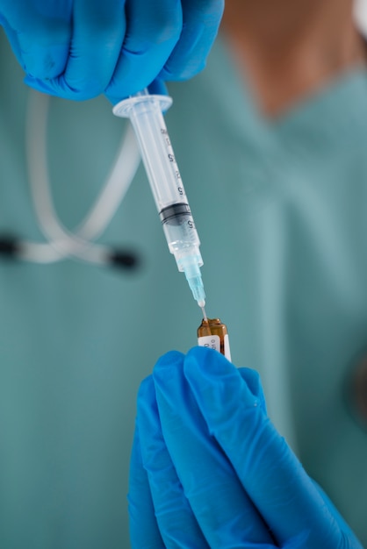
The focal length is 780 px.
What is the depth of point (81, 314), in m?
0.417
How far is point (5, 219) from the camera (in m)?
0.416
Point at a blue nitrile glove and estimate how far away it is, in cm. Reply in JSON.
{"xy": [220, 467], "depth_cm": 29.5}
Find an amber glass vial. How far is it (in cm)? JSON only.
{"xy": [214, 336], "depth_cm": 30.8}
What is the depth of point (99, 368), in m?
0.413
